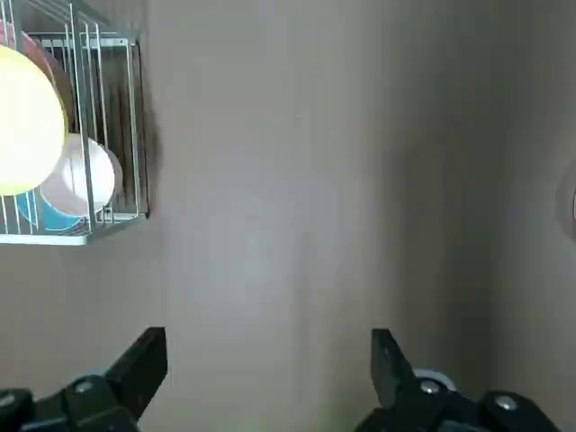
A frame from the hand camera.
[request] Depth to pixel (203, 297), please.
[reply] 65cm
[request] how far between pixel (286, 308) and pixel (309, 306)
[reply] 4cm
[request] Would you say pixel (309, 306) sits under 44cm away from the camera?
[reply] nope
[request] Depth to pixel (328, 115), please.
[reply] 58cm
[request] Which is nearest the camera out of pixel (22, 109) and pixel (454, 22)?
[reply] pixel (22, 109)
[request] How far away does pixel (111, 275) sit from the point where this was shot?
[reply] 66cm
